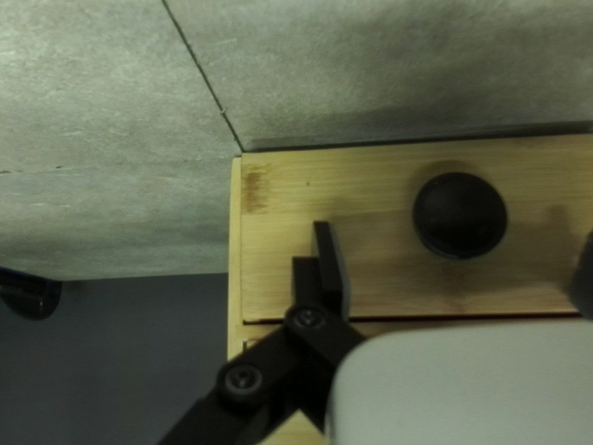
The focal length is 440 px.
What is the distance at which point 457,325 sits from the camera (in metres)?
0.170

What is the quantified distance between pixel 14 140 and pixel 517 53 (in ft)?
0.658

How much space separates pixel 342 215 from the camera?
18.2 cm

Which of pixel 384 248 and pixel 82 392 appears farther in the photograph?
pixel 82 392

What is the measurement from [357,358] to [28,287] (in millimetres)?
511

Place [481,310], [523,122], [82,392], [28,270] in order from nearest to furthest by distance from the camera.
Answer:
[481,310], [523,122], [28,270], [82,392]

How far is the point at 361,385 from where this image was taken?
73 mm

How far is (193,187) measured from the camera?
9.76 inches

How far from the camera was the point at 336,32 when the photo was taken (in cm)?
13.2

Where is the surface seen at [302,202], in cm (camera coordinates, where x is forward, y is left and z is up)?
(18.5, -0.2, 0.9)

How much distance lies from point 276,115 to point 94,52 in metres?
0.069

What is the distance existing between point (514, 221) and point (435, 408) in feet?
0.430

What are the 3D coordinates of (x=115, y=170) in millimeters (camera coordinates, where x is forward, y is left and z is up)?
(221, 93, 27)

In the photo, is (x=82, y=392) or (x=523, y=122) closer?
(x=523, y=122)

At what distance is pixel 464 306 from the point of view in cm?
17.0

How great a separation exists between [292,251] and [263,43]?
81 millimetres

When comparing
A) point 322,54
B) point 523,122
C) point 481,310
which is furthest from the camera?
point 523,122

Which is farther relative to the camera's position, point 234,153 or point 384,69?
point 234,153

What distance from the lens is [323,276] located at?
0.116 meters

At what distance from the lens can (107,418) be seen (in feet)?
1.747

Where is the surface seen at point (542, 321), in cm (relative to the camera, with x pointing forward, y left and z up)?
(17.3, -9.4, -3.8)

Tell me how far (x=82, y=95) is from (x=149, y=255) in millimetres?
273

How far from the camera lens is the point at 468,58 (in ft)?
0.484
